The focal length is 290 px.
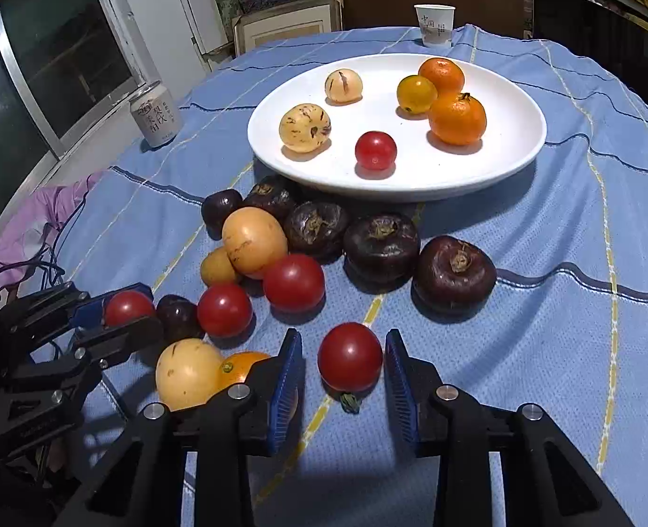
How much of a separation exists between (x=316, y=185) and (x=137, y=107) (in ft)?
1.104

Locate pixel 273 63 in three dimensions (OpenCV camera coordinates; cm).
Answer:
(-10.6, -39.2, 46.8)

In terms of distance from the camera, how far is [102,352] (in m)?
0.109

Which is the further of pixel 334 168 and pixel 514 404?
pixel 334 168

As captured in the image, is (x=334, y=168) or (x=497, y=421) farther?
(x=334, y=168)

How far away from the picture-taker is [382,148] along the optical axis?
180mm

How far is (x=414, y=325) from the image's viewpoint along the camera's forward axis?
0.458ft

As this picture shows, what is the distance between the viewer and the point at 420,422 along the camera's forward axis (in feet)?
0.222

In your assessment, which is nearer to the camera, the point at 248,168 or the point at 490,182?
the point at 490,182

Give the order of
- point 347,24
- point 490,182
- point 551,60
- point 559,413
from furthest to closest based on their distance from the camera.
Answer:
point 347,24 → point 551,60 → point 490,182 → point 559,413

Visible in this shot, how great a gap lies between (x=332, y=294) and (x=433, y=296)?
56mm

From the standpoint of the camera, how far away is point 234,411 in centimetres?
7.2

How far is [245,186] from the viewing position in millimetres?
235

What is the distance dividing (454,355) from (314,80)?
1.002 feet

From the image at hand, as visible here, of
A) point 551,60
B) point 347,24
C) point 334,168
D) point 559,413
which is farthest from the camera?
point 347,24

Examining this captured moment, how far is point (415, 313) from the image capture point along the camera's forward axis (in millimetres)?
143

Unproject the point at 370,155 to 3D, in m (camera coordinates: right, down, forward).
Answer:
(0.030, -0.072, 0.183)

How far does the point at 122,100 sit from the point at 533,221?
5.192ft

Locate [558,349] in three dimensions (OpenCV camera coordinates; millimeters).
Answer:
(118, 44, 107)

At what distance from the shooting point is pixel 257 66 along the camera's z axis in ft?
1.573

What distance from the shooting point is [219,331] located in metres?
0.144

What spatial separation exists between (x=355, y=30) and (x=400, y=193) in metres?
0.642

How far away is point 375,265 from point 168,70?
1575 millimetres
